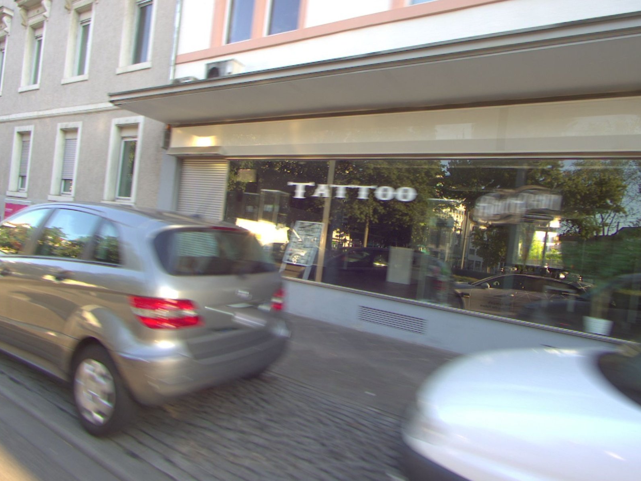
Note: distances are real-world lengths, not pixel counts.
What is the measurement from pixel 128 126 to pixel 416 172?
7.93 metres

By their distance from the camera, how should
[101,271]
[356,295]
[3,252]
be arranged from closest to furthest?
[101,271] → [3,252] → [356,295]

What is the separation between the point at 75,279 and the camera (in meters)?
2.92

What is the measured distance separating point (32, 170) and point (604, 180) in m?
16.5

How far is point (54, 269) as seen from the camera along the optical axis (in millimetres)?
3066

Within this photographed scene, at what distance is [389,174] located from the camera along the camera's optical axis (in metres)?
11.9

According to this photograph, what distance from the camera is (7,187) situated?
45.3 ft

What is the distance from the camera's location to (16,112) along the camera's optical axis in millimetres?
13869

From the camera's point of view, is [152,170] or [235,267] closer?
[235,267]

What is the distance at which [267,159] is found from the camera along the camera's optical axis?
25.5 feet

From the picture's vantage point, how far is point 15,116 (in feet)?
44.8

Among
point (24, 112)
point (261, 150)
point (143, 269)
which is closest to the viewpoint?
point (143, 269)

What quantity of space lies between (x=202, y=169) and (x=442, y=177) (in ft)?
21.6

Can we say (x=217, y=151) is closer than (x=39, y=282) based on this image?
No

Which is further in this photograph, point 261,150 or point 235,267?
point 261,150

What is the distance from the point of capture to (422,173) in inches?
439

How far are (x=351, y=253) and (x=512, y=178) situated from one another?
507 centimetres

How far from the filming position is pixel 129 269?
8.85 ft

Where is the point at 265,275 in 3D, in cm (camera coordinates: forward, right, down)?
(347, -48, 30)

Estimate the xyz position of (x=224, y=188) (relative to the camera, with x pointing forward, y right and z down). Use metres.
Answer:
(8.43, -2.05, -1.07)

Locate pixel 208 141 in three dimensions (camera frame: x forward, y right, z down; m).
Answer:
(8.51, -2.40, -2.04)

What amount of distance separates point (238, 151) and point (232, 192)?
307 centimetres

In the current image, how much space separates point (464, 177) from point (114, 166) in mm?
9585
